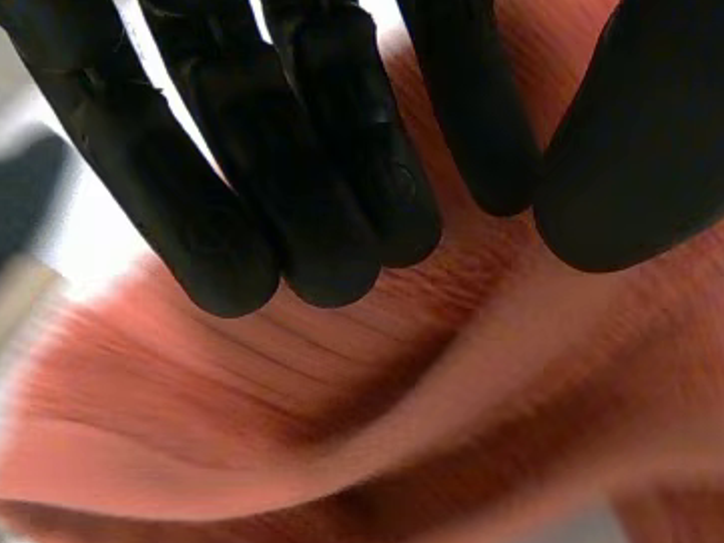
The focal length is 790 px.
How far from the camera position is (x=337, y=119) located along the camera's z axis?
13.0 cm

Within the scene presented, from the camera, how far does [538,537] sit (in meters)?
0.156

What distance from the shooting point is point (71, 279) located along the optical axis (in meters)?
0.355

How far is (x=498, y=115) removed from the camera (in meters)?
0.137

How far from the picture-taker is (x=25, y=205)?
1.232 feet

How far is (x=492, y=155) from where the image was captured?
13.6 centimetres

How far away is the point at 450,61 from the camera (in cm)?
14.0
